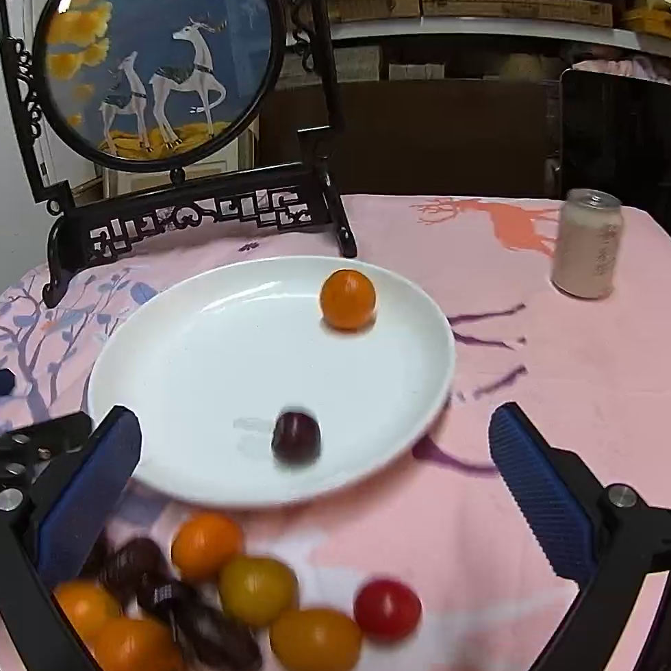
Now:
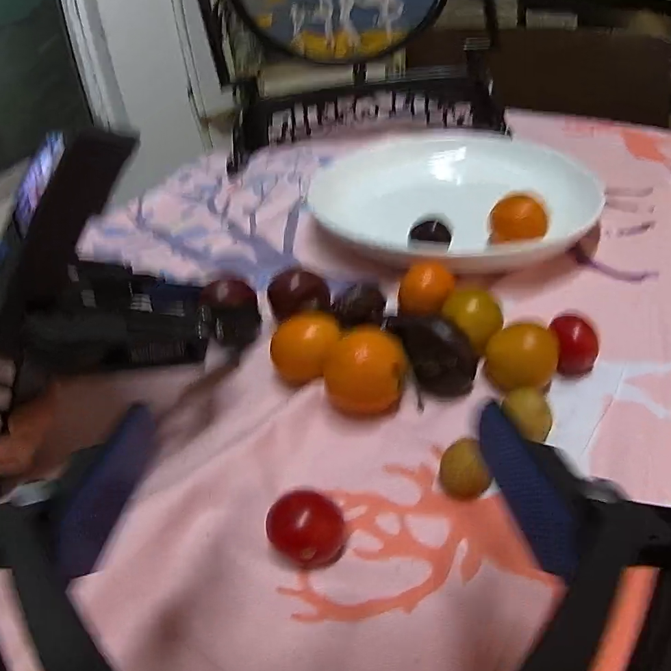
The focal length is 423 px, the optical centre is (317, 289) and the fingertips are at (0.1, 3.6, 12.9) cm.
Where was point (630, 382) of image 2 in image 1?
[466, 637]
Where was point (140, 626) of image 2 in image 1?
out of view
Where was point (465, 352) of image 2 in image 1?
[239, 653]
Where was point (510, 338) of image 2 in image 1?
[298, 628]
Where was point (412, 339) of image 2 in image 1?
[181, 628]
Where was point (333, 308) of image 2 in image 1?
[105, 571]
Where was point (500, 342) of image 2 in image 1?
[286, 633]
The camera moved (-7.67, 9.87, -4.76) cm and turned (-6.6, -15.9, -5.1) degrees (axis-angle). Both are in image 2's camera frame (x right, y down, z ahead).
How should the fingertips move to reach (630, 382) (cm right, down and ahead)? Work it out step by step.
Same point in image 1: (466, 637)
Lens distortion: too large to triangulate
Depth by eye ~ 17.4 cm
Right of the camera ~ 16.5 cm
Down from the camera ~ 4.9 cm
From the fingertips = (right, down, depth) - fingertips = (16.5, 4.9, 17.4) - (0.1, 3.6, 12.9) = (16.4, 1.3, 4.5) cm
Is that point where the fingertips would close? no
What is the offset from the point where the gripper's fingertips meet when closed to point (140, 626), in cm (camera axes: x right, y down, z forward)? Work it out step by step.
Same point in image 1: out of view, so can't triangulate
Depth by eye ~ 12.0 cm
Right of the camera ~ -7.3 cm
Down from the camera ~ 13.8 cm
From the fingertips = (right, down, depth) - fingertips = (-7.3, 13.8, 12.0) - (0.1, 3.6, 12.9) = (-7.4, 10.2, -0.9) cm
Is that point where the fingertips would close? no
